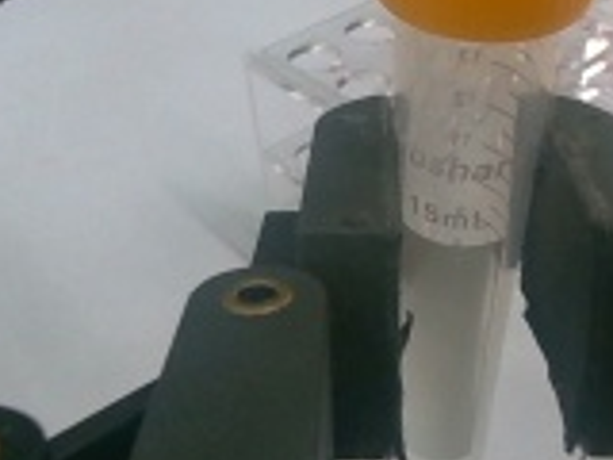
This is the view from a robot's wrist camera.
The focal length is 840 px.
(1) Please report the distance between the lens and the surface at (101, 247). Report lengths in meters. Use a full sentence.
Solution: The range from the camera to the surface at (101, 247) is 0.312 meters.
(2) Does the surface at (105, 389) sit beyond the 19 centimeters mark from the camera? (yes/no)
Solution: Yes.
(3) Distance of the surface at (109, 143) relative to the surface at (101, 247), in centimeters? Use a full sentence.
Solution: Measured in 3D, the distance from the surface at (101, 247) to the surface at (109, 143) is 6.5 centimeters.
